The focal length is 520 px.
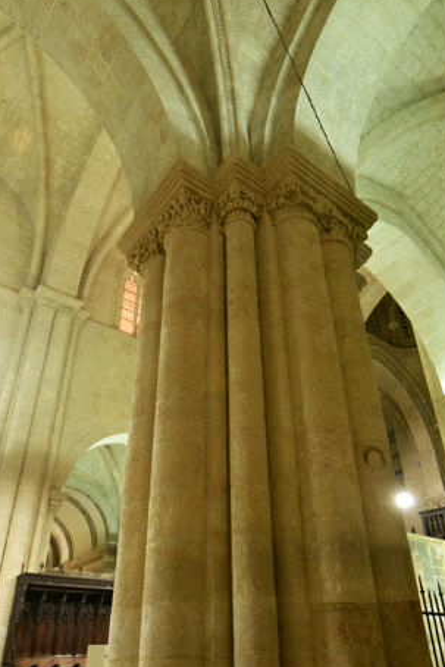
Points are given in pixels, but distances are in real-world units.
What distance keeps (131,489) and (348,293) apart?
8.63ft

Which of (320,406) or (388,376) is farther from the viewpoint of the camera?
(388,376)

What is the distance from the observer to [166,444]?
3.87m

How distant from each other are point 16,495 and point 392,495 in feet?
28.4

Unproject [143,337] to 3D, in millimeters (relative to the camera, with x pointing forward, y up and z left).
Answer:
(4958, -53, 743)

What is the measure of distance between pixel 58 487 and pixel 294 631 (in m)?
8.89

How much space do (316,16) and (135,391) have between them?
4679 millimetres

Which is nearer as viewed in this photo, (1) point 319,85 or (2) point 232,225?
(2) point 232,225

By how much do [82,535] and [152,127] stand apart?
1519cm

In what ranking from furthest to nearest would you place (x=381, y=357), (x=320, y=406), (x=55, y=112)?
(x=381, y=357) > (x=55, y=112) > (x=320, y=406)

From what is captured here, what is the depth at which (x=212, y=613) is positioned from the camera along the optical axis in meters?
3.33

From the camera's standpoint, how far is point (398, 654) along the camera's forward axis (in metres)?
3.26

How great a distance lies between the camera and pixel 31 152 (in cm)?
1397

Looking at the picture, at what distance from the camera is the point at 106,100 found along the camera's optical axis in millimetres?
6667

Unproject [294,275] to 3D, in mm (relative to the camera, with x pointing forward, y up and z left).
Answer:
(4607, 491, -635)

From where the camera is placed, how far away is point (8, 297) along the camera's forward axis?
1282 centimetres

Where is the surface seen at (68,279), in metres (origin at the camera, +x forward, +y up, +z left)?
(13.20, 1.26, 3.79)

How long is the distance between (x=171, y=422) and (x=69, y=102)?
11313 millimetres

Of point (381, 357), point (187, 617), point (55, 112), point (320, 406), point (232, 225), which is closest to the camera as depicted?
point (187, 617)

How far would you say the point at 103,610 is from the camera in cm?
1124

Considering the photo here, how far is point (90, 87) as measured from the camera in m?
6.79

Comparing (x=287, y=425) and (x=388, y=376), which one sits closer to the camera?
(x=287, y=425)

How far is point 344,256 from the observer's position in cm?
516
